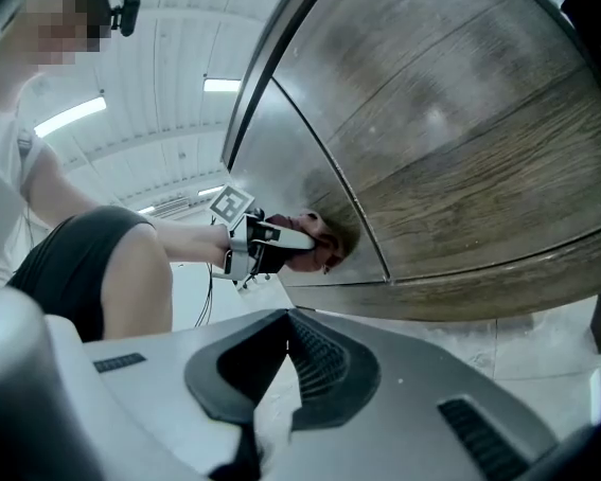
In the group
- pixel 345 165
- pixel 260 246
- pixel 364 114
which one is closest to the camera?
pixel 364 114

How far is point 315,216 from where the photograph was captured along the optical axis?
0.880 feet

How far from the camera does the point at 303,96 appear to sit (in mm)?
218

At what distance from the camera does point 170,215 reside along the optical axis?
3796mm

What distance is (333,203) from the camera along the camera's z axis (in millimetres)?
277

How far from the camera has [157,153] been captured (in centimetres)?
211.7

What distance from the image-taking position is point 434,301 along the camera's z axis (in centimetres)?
20.1

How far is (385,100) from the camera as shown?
14.6 cm

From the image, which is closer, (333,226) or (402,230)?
(402,230)

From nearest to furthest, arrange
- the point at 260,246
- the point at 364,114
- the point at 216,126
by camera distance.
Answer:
1. the point at 364,114
2. the point at 260,246
3. the point at 216,126

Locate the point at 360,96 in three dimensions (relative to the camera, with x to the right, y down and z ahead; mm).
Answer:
(84, -191, 163)

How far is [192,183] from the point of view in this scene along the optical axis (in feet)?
11.318

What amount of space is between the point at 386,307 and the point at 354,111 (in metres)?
0.330

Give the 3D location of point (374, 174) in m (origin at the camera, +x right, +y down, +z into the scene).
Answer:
(0.104, -0.091, 0.204)

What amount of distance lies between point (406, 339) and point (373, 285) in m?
0.233

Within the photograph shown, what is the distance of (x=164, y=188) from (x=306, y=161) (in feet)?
14.646

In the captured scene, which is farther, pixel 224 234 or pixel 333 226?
pixel 333 226

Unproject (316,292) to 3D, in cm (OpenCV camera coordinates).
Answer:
(4.4, 14.3, 42.7)

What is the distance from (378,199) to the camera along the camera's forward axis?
215mm

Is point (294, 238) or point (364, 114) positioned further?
point (294, 238)

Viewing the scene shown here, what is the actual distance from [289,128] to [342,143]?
123mm

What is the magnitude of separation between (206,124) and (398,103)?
11.178 ft

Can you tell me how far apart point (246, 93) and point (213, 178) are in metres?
4.307
